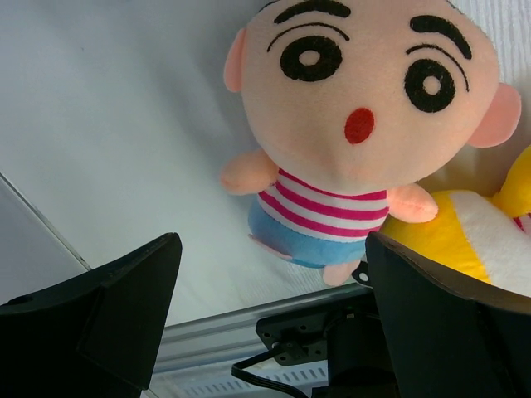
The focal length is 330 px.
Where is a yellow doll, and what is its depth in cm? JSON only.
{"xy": [484, 236], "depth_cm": 18.1}
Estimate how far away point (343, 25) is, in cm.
12.3
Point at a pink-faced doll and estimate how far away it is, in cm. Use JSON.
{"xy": [365, 124], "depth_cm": 12.7}
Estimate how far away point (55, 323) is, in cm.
6.6
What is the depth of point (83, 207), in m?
0.289
